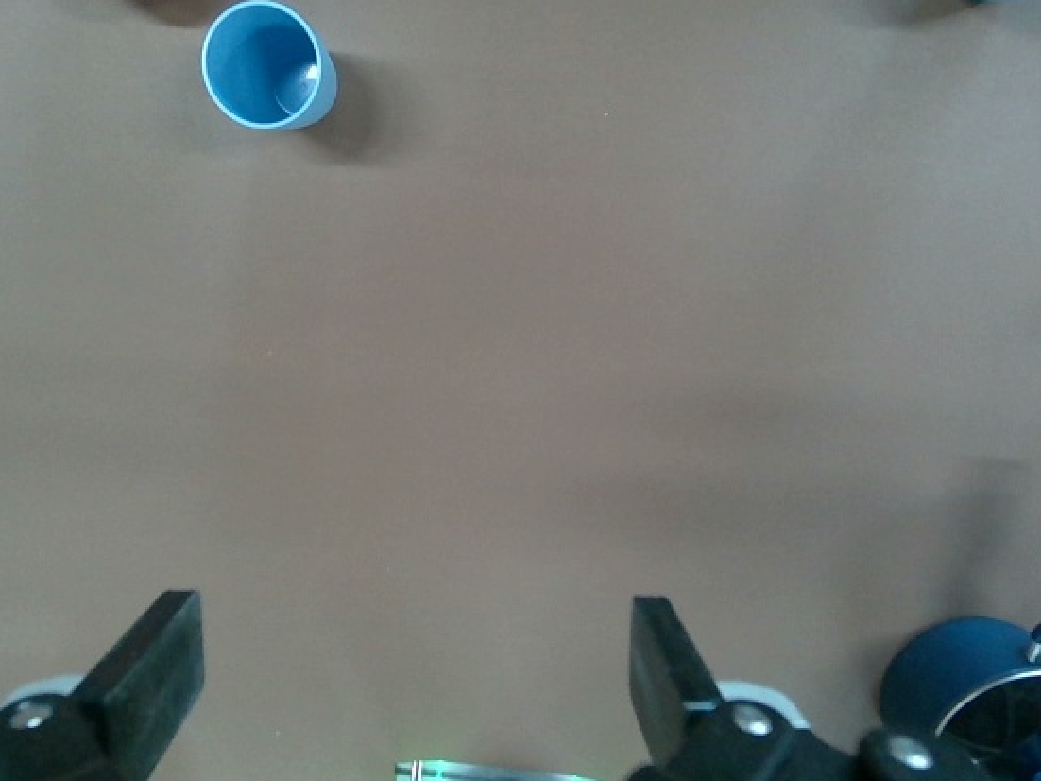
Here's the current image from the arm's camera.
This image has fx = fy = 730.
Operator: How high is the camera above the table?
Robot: Around 23.6 inches.
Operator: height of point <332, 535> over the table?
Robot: Around 0.0 inches.
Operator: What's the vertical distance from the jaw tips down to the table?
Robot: Around 17.9 inches.
